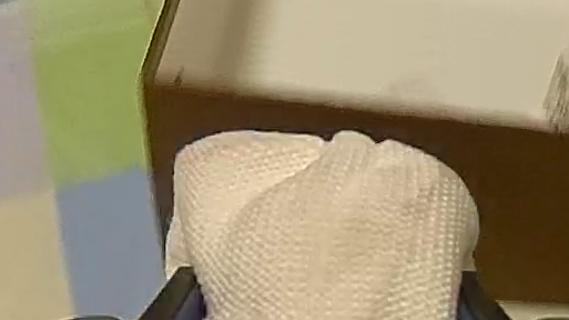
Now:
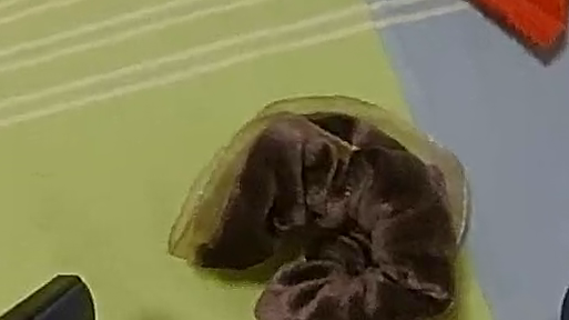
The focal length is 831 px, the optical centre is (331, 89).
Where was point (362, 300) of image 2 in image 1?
out of view
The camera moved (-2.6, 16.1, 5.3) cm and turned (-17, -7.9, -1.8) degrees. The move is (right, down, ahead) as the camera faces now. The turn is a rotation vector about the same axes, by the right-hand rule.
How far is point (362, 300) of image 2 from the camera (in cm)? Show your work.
In image 1: out of view, so can't triangulate
Estimated depth ≈ 16.5 cm
